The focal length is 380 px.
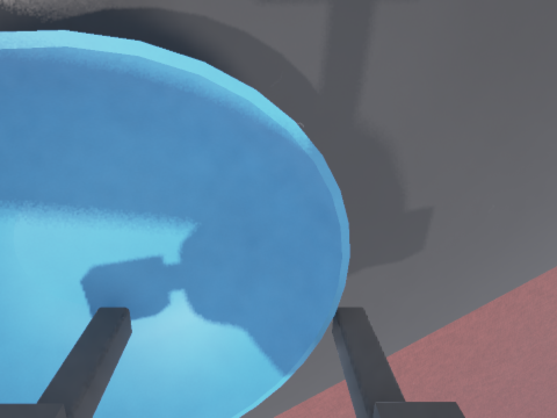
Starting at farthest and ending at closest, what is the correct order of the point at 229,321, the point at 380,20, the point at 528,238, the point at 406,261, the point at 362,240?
the point at 528,238 → the point at 406,261 → the point at 362,240 → the point at 229,321 → the point at 380,20

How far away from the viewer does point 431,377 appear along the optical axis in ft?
7.602

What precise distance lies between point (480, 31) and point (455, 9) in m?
0.018

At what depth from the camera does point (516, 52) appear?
6.85 inches

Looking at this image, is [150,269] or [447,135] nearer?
[150,269]

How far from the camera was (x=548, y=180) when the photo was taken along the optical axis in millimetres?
229

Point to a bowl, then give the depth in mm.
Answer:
(96, 218), 141 mm

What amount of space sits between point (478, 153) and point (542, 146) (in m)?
0.043

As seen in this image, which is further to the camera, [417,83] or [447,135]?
[447,135]

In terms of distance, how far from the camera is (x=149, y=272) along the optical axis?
0.528 feet

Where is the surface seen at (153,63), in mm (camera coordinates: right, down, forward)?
(-28, -33, 85)

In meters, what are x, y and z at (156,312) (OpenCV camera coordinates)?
(-0.056, 0.048, 0.172)

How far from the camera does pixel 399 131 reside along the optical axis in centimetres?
17.4

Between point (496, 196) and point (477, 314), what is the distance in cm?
219.3

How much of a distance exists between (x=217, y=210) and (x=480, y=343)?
8.487ft

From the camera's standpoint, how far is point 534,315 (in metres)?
2.344

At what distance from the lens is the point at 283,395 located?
0.823 feet

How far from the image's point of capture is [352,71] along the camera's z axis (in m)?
0.151
